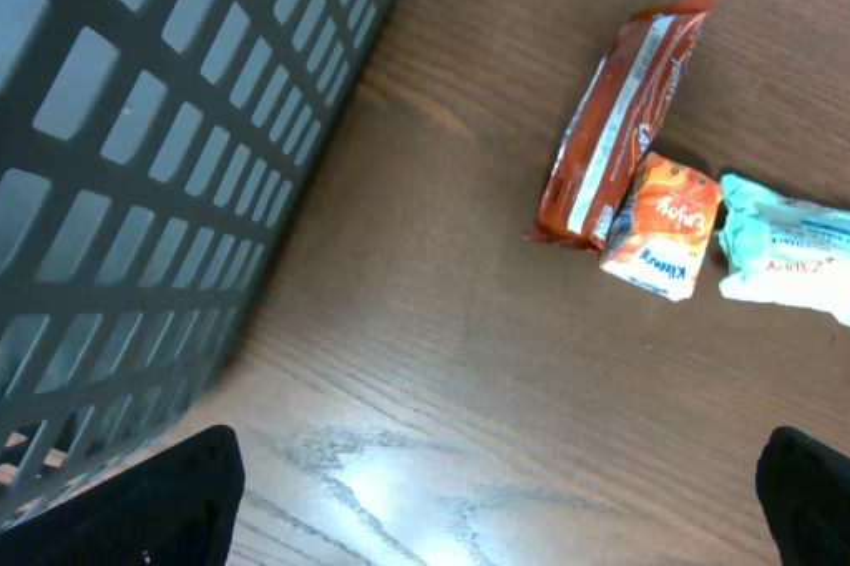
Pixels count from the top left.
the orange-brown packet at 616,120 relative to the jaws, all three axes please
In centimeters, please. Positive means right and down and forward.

[6.9, -1.2, 24.7]

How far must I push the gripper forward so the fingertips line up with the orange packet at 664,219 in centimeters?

21.6

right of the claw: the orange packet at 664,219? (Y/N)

Y

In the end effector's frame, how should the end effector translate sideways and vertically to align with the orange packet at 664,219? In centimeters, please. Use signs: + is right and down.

[9.5, 3.8]

